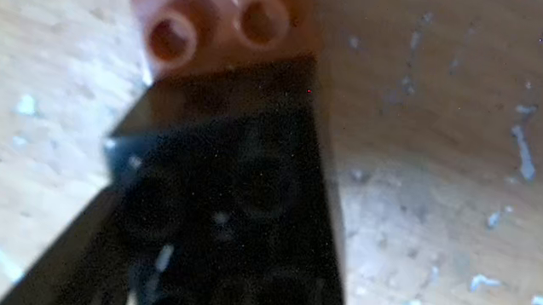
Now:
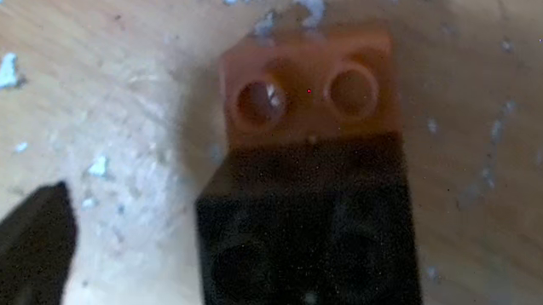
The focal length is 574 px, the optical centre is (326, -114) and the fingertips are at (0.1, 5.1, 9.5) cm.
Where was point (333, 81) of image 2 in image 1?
[244, 13]
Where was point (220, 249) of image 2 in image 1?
[130, 182]
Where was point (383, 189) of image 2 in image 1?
[287, 115]
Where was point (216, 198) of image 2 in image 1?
[127, 134]
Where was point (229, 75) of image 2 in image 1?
[143, 13]
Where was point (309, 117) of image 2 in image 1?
[223, 48]
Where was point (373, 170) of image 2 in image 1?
[286, 94]
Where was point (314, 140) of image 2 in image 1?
[232, 68]
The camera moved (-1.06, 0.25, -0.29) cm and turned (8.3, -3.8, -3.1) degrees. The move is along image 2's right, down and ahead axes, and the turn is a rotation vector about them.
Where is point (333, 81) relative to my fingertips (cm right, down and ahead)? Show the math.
Same point in image 1: (244, 13)
Lens distortion: small
Without the rotation = (244, 13) rotated by (-8.3, 3.8, 3.1) degrees = (271, 99)
Parallax in x = 271 - 333 = -62 px
Pixels from centre = 271 - 326 = -55 px
Depth = (focal length * move right - pixels from centre * move ahead) / parallax = (574 * (-1.06) - (-55) * (-0.29)) / (-62) = (-608.44 - 15.95) / (-62) = -624.39 / (-62) = 10.1 cm
Right of the camera ≈ 0.1 cm
Down from the camera ≈ 3.2 cm
Offset = (right, down, depth) - fingertips = (0.1, 3.2, 10.1) - (0.1, 5.1, 9.5) = (0.0, -1.9, 0.6) cm
Would closing now pinch that exact spot? maybe
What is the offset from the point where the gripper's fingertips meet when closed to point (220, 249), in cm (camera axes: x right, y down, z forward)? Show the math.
Same point in image 1: (130, 182)
Lens distortion: small
Without the rotation = (130, 182) rotated by (-8.3, 3.8, 3.1) degrees = (137, 277)
Parallax in x = 137 - 220 = -83 px
Pixels from centre = 137 - 326 = -189 px
Depth = (focal length * move right - pixels from centre * move ahead) / parallax = (574 * (-1.06) - (-189) * (-0.29)) / (-83) = (-608.44 - 54.81) / (-83) = -663.25 / (-83) = 8.0 cm
Right of the camera ≈ -1.5 cm
Down from the camera ≈ 4.7 cm
Offset = (right, down, depth) - fingertips = (-1.5, 4.7, 8.0) - (0.1, 5.1, 9.5) = (-1.6, -0.4, -1.5) cm
Would closing now pinch that exact spot? yes
